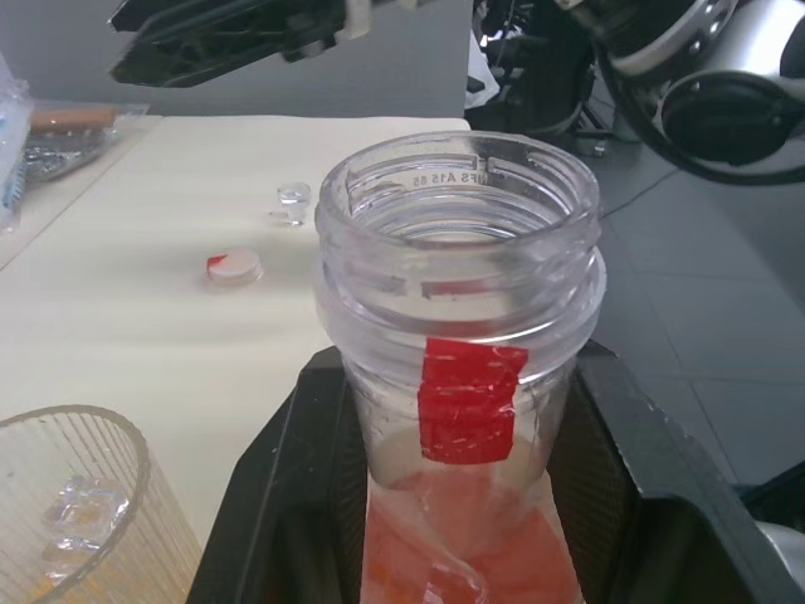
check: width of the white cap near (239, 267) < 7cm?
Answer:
yes
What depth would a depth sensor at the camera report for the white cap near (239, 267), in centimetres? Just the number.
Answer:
35.8
